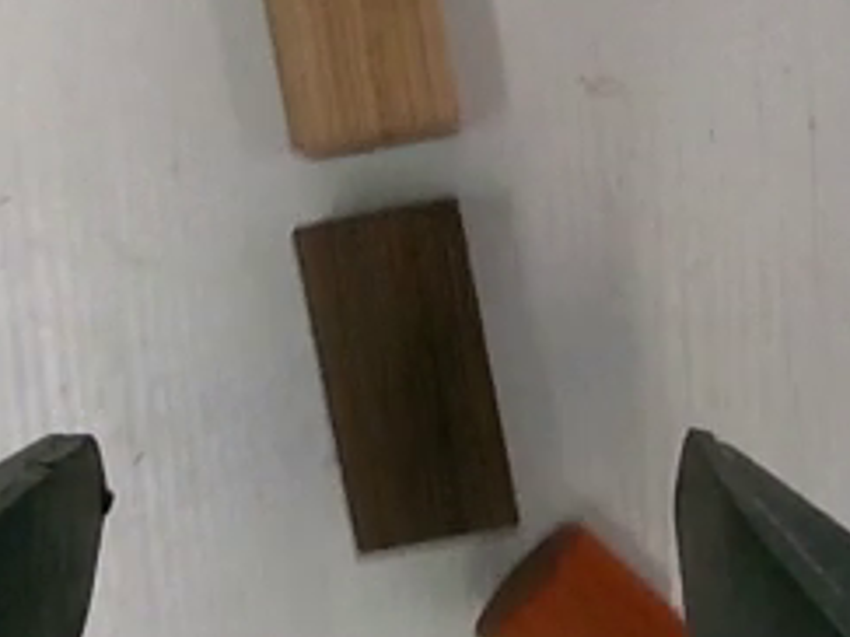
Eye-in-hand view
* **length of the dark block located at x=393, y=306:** 5.8 centimetres
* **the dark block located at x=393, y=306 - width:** 2.9 centimetres
